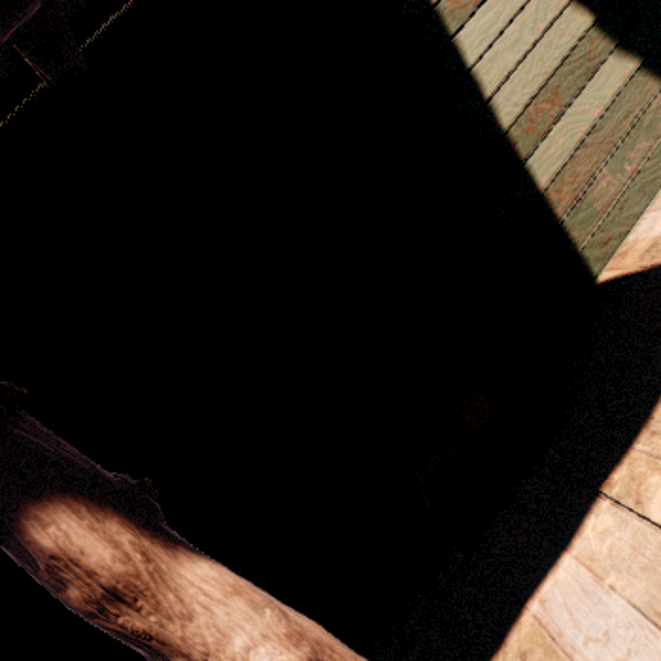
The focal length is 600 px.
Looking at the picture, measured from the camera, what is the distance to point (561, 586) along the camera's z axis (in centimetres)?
233

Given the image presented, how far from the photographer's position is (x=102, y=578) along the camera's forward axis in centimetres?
164

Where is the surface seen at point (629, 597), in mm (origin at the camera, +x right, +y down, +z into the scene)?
(1000, 865, 2024)

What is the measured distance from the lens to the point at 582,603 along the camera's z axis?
7.19 ft

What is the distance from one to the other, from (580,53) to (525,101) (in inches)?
21.2

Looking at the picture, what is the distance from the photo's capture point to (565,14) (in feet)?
11.7

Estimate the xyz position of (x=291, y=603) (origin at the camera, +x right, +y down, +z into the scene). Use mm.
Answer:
(-171, 1445, 3603)

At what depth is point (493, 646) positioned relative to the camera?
96.7 inches

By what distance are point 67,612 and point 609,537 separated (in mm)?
2709

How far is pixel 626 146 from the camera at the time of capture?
144 inches

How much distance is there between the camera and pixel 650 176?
3.68 metres

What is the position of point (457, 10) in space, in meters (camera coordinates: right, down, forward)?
(0.81, -2.03, 3.49)

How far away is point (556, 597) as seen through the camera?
2.32m

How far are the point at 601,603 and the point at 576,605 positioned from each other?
113mm

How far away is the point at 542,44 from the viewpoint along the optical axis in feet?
11.7
